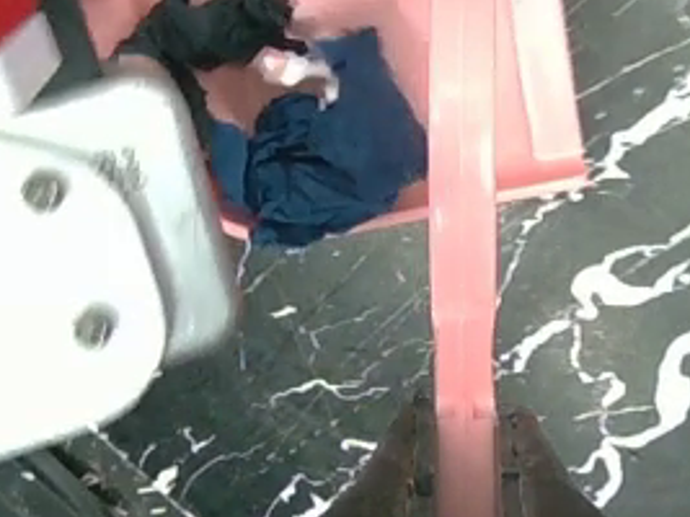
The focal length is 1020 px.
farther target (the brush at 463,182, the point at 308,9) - the point at 308,9
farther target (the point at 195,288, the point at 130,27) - the point at 130,27
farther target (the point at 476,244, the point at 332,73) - the point at 332,73
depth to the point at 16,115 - 13.1 cm
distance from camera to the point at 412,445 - 12.1 cm
